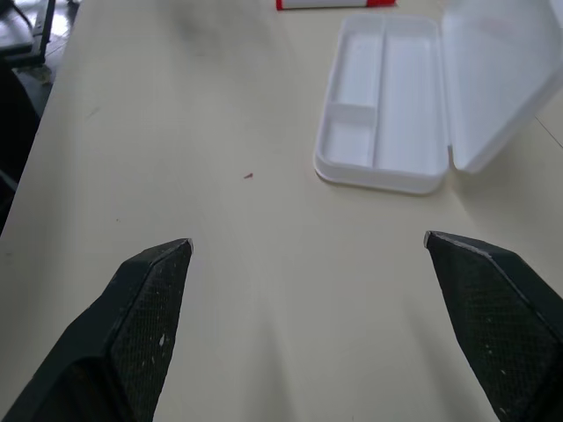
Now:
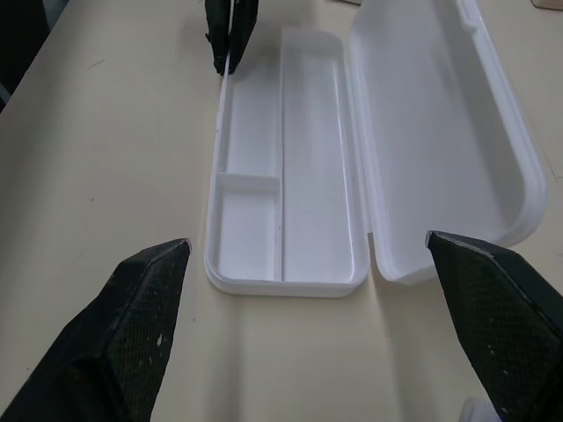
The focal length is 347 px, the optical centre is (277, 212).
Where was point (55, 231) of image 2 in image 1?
[91, 257]
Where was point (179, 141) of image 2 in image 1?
[178, 161]
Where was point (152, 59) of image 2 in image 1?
[138, 102]
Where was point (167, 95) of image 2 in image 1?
[158, 127]
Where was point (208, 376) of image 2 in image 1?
[249, 342]
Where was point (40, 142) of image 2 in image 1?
[61, 191]
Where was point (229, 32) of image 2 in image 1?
moved
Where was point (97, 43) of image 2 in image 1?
[89, 102]
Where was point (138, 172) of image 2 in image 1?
[149, 194]
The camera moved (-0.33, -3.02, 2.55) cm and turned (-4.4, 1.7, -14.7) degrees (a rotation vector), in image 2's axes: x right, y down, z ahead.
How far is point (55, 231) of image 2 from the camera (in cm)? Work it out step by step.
Same point in image 1: (91, 257)
Lens distortion: small
Without the rotation = (91, 257) rotated by (4.4, -1.7, 14.7) degrees = (76, 180)
Shift in y = 180 - 231 = -51 px
Pixels from centre = 180 - 212 = -32 px
Depth = (focal length * move down - pixels from centre * move ahead) / shift = (347 * (-3.02) - (-32) * 2.55) / (-51) = (-1047.94 - (-81.6)) / (-51) = -966.34 / (-51) = 18.9 cm
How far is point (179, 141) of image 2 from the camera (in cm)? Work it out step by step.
Same point in image 1: (178, 161)
Lens distortion: small
Without the rotation = (178, 161) rotated by (4.4, -1.7, 14.7) degrees = (185, 108)
Shift in y = 108 - 141 = -33 px
Pixels from centre = 108 - 212 = -104 px
Depth = (focal length * move down - pixels from centre * move ahead) / shift = (347 * (-3.02) - (-104) * 2.55) / (-33) = (-1047.94 - (-265.2)) / (-33) = -782.74 / (-33) = 23.7 cm
